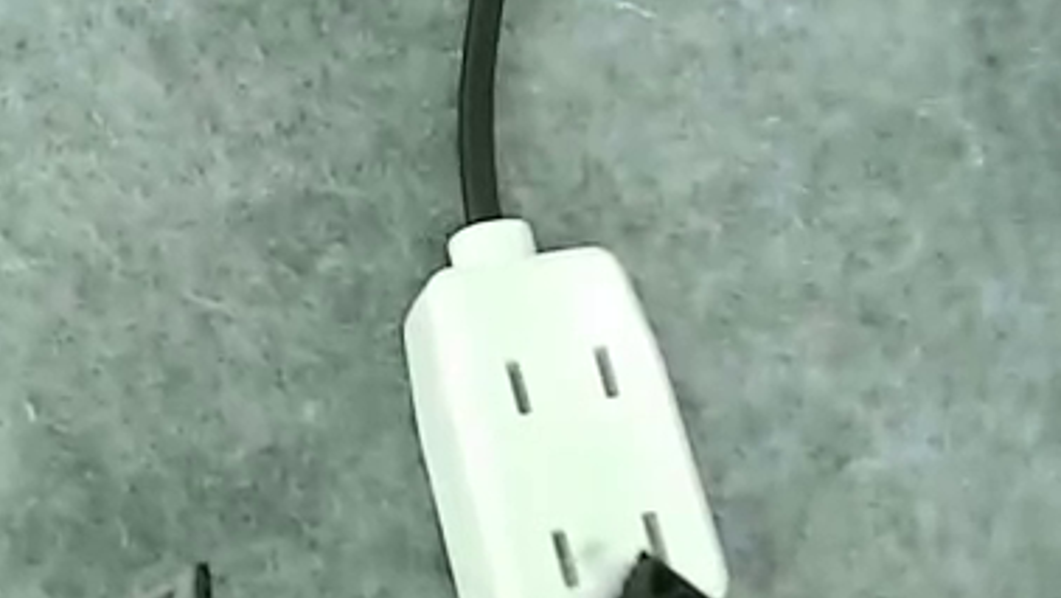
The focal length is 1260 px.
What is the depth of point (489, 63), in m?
0.186
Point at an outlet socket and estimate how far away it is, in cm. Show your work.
Pixel: (559, 442)
Edges: (426, 461), (671, 391)
Span in pixels = √((671 − 426)² + (461 − 391)²) = 255 px
Actual span ≈ 3.3 cm
Distance = focal length × actual span ÷ span in pixels = 1260 × 3.3 ÷ 255 = 16.3 cm
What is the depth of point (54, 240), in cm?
17.3
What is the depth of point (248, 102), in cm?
18.1
